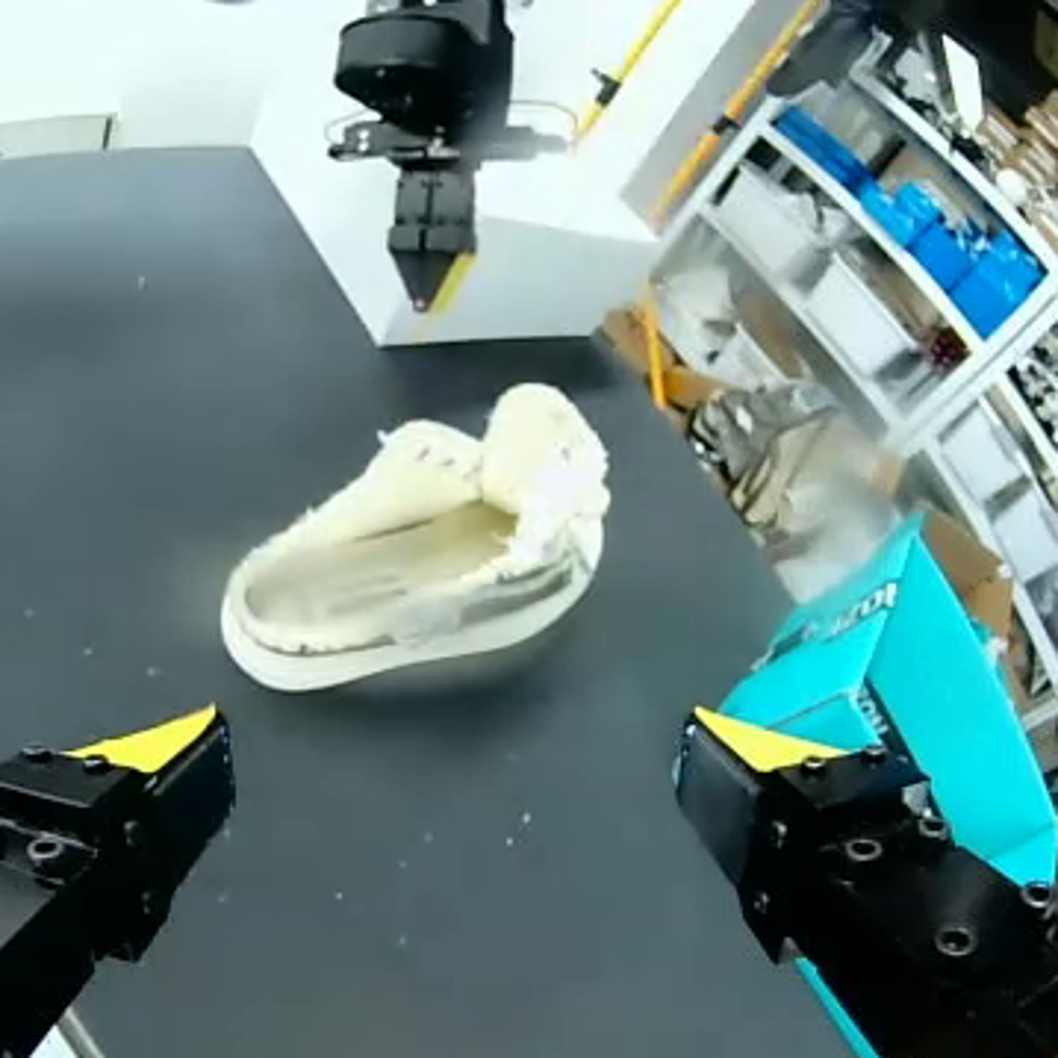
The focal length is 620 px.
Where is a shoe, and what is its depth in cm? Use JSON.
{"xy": [464, 540], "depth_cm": 35.9}
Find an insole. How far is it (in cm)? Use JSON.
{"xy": [325, 584], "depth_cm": 33.1}
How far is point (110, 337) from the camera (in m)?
0.392
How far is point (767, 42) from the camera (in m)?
1.605
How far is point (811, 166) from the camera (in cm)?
172.1
